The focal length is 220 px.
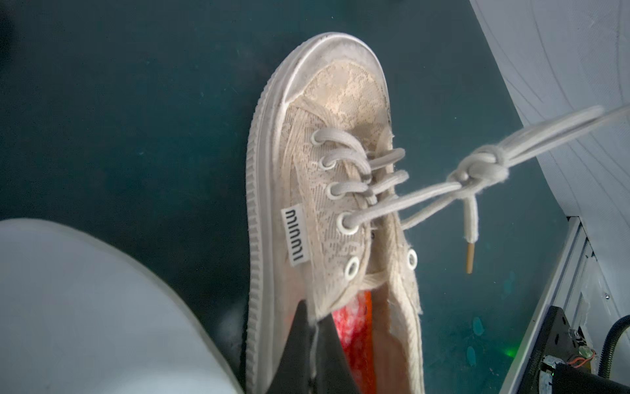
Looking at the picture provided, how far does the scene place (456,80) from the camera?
291mm

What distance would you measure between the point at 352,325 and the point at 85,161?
0.155 meters

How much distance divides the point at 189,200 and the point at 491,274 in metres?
0.320

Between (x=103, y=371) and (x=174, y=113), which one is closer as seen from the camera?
(x=103, y=371)

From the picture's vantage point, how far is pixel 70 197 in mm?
109

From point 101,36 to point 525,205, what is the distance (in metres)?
0.486

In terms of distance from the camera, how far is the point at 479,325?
23.3 cm

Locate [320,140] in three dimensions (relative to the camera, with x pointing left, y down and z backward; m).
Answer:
(-0.004, -0.027, -0.116)

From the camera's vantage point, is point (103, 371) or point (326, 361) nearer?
point (326, 361)

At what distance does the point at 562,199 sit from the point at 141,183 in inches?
24.08

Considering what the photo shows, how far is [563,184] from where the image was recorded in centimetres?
39.6

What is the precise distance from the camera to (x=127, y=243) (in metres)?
0.116

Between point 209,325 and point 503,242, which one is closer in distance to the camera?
point 209,325

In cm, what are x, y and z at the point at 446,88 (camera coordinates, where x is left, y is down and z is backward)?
(-16.7, -12.4, -27.7)

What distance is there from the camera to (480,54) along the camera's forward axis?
1.100ft

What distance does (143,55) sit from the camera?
0.132 m

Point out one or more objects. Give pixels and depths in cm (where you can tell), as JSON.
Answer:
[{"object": "red speckled insole", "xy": [354, 330], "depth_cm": 10.6}, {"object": "beige lace-mesh sneaker", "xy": [327, 143]}]

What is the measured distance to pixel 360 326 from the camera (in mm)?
108
